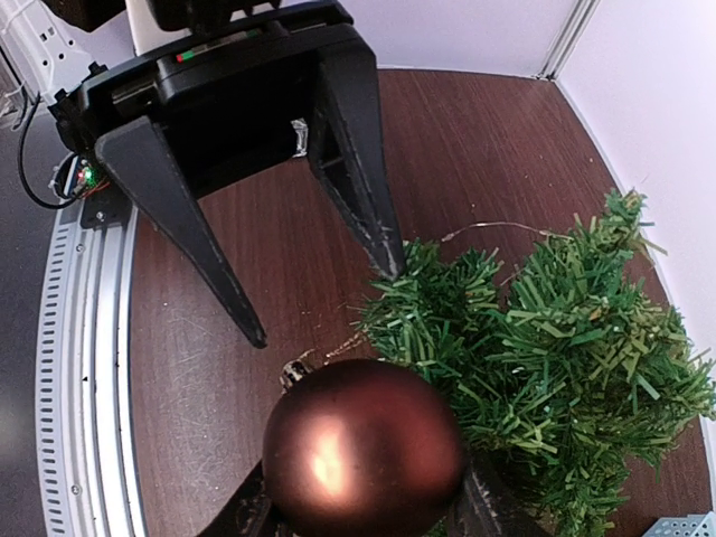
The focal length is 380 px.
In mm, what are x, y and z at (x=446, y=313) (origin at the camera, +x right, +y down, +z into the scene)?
(39, 22, 175)

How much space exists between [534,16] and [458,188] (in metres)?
0.41

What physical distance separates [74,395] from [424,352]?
0.38 meters

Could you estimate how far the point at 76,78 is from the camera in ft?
0.91

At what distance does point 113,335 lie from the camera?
0.34m

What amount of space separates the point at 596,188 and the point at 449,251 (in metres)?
0.30

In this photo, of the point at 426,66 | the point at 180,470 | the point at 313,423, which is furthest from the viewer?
the point at 426,66

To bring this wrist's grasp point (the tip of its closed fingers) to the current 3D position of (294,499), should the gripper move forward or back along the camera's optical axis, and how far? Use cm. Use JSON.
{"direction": "back", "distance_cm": 2.9}

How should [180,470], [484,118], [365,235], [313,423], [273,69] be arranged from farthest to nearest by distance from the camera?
[484,118]
[180,470]
[365,235]
[273,69]
[313,423]

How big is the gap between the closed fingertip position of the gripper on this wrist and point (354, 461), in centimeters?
3.5

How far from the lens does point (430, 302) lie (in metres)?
0.17

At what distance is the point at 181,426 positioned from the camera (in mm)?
312

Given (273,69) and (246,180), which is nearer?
(273,69)

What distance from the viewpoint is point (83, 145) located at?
0.33 m

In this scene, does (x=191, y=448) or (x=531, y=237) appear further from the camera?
(x=531, y=237)

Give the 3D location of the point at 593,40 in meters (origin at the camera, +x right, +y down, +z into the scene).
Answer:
(0.422, -0.413, 0.522)

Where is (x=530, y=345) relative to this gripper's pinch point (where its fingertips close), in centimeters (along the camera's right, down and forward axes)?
(5.1, -3.0, 1.8)

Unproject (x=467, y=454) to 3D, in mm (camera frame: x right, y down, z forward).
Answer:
(22, 41, 73)

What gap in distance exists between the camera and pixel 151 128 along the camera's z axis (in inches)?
3.71

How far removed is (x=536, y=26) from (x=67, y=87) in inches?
28.72

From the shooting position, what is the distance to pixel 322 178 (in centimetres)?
15.7

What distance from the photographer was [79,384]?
307 mm

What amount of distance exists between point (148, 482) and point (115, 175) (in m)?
0.33

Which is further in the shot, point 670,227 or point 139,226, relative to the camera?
point 670,227

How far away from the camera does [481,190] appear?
46.8cm

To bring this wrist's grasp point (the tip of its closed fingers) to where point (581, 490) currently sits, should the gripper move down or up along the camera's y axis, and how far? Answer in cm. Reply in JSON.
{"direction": "down", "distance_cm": 3.7}

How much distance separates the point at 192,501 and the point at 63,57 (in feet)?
1.49
